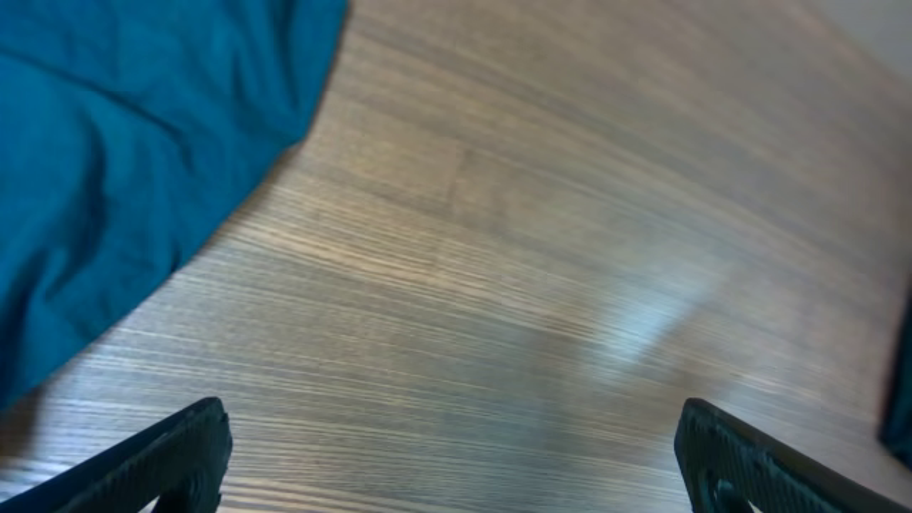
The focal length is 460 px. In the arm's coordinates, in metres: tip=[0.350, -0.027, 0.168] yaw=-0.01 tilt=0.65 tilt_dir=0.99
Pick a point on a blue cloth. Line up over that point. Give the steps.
Blue cloth: pixel (160, 90)
Going straight down, the gripper lands at: (331, 339)
Offset right in the image ≈ -0.088 m
Offset up in the image ≈ 0.122 m
Image right, in the arm's axes = (cos(yaw), sin(yaw)) = (cos(-0.01), sin(-0.01)) = (1.000, -0.010)
Image up, in the arm's axes = (-sin(yaw), cos(yaw)) = (0.010, 1.000)
Move = offset right × image right + offset up × image up = -0.088 × (1.000, -0.010) + 0.122 × (0.010, 1.000) = (-0.087, 0.123) m
Target = tip + move = (0.350, -0.027) + (-0.087, 0.123) = (0.263, 0.096) m
Distance to move = √((-0.087)² + 0.123²) = 0.151 m
Lined up before moving (within 0.02 m)? 0.151 ≥ 0.02, so no
